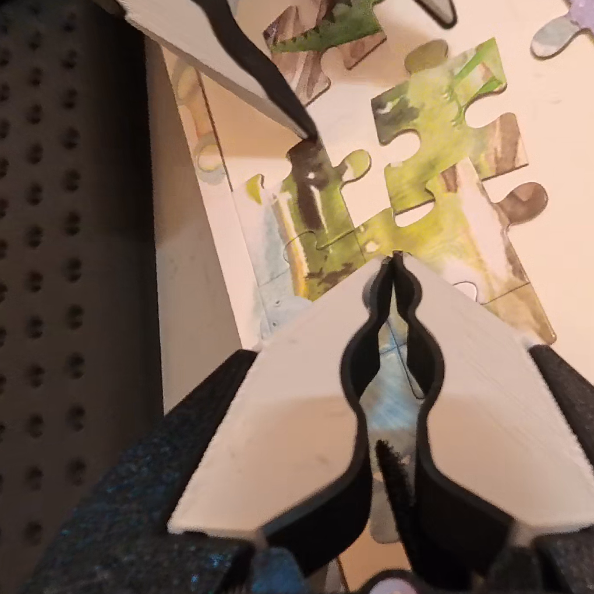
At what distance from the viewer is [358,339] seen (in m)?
0.10

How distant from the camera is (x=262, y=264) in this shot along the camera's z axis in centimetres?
19.3

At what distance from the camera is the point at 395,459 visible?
0.14m

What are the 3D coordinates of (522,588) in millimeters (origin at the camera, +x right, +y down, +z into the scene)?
(27, 35, 51)

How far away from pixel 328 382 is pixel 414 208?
3.45 inches

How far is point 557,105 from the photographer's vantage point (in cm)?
12.8

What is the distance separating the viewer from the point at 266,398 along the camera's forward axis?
3.40 inches

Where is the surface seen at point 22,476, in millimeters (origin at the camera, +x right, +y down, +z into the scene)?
(-109, 76, 227)

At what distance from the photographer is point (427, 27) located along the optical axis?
160mm

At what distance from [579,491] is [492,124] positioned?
11.8cm

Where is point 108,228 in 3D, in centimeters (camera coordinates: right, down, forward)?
(-7.8, -3.0, 23.2)

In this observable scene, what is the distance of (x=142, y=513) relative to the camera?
0.232 ft

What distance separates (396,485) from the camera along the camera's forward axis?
0.469 ft

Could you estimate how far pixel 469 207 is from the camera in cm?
14.1
